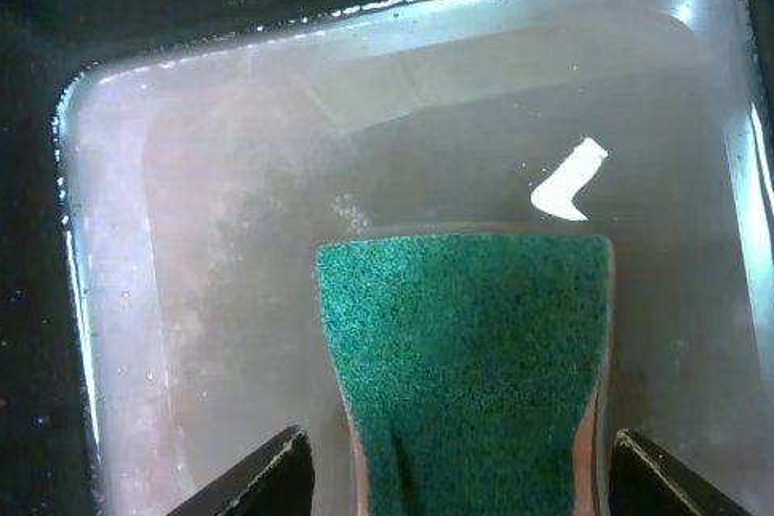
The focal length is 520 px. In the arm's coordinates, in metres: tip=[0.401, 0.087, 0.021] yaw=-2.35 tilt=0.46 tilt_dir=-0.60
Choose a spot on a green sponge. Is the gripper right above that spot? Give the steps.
Green sponge: at (466, 315)
Where the gripper would land: (458, 456)
Gap right in the picture: about 0.002 m
Gap up in the picture: about 0.025 m
Picture right, in the arm's axes = (cos(yaw), sin(yaw)) = (cos(-2.35), sin(-2.35)) = (-0.703, -0.711)
Picture up, in the arm's axes = (-sin(yaw), cos(yaw)) = (0.711, -0.703)
Move = gap right * picture right + gap up * picture up = 0.002 * (-0.703, -0.711) + 0.025 * (0.711, -0.703) = (0.016, -0.019) m
Target = tip + move = (0.401, 0.087) + (0.016, -0.019) = (0.417, 0.068) m
Length of the move = sqrt(0.016^2 + (-0.019)^2) = 0.025 m
Lined up (within 0.02 m)? 0.025 >= 0.02, so no
